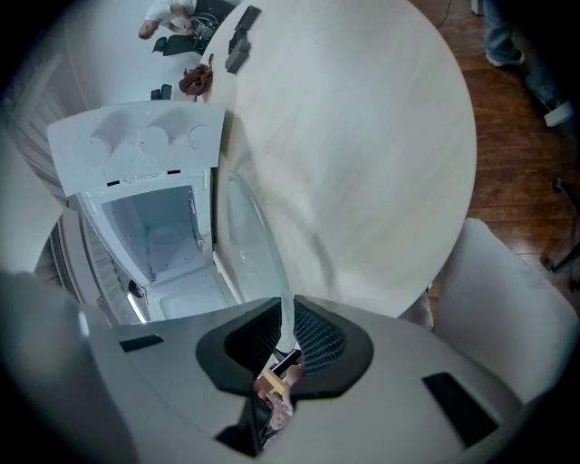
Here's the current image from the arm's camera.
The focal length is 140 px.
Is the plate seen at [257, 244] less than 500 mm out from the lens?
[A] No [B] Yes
B

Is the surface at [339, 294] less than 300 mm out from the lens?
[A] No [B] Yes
B

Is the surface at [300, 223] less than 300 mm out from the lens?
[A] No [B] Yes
B

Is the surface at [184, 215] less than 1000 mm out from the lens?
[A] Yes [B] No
A

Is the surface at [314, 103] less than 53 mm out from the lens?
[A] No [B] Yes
A

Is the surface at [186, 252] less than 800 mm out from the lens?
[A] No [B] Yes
B

